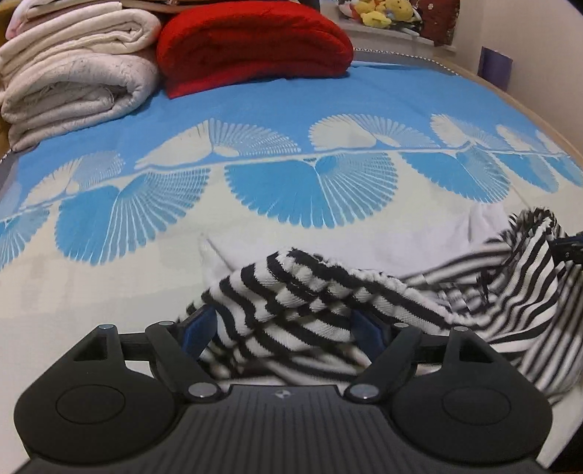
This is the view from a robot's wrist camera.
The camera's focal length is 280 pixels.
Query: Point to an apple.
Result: no apple visible
